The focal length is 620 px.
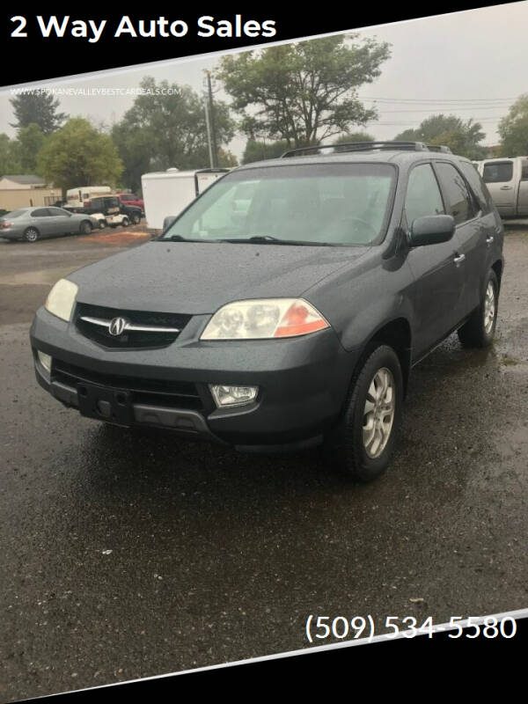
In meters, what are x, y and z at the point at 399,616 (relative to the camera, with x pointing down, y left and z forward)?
(0.99, -0.51, 2.34)

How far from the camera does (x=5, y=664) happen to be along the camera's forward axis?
2.16m

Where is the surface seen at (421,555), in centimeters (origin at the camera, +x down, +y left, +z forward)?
(88, -68, 270)

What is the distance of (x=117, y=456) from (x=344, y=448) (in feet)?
4.67

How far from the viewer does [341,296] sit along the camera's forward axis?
9.73ft

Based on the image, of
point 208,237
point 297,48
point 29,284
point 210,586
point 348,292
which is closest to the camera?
point 210,586

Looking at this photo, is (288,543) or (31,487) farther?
(31,487)

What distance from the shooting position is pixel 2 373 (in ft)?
18.3

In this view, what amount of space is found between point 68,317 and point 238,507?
133cm

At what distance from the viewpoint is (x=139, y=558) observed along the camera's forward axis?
8.95 ft

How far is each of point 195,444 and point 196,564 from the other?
1202mm

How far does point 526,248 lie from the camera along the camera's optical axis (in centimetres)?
1314

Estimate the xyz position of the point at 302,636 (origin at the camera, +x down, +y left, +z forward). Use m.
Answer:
(1.03, -0.14, 2.26)

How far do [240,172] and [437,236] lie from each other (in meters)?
1.70

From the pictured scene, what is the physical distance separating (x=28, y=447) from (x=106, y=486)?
0.84 metres

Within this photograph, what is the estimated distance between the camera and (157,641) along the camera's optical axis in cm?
225

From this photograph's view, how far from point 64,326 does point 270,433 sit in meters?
1.28

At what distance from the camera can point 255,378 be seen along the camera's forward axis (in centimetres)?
268

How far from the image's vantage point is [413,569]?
8.54 ft

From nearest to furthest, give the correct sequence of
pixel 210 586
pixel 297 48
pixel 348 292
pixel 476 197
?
pixel 210 586, pixel 348 292, pixel 476 197, pixel 297 48

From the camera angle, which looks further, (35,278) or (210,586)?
(35,278)

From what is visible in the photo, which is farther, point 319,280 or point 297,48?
point 297,48

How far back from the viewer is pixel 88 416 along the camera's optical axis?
311cm
